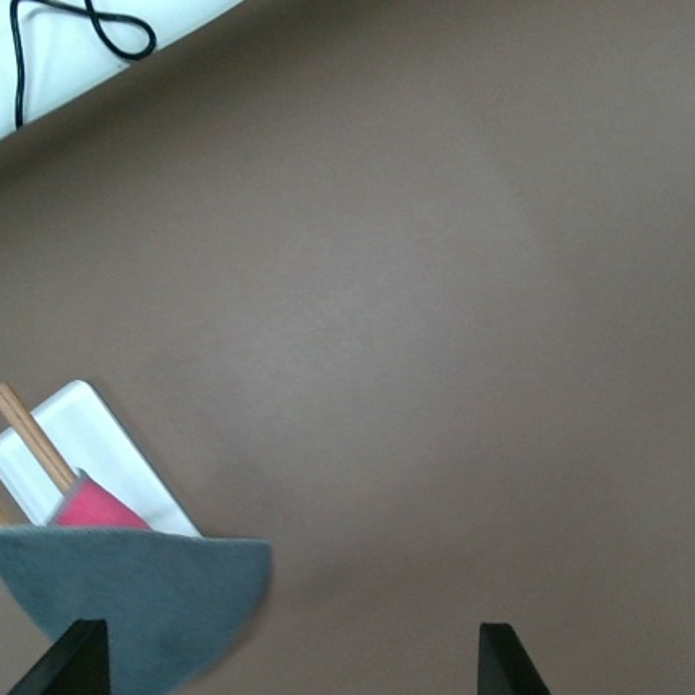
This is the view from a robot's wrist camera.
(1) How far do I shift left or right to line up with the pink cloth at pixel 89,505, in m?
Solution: It comes to 0.179 metres left.
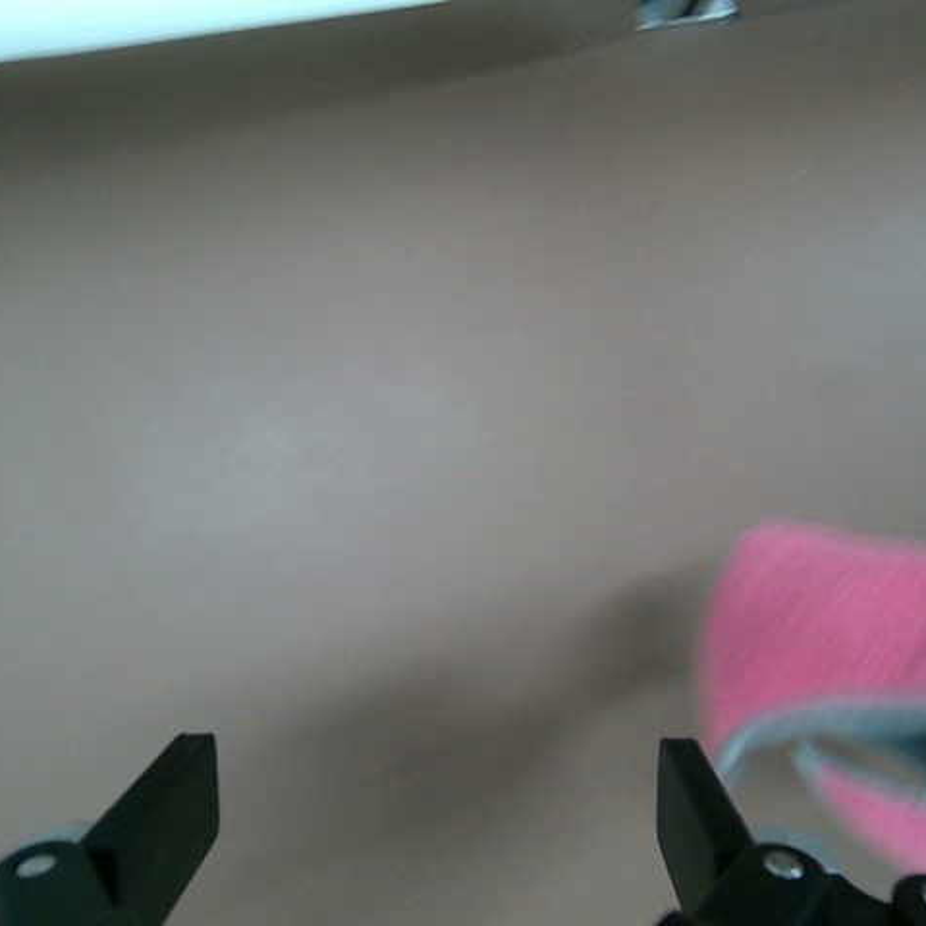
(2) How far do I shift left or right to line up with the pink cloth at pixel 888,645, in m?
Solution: It comes to 0.135 metres right.
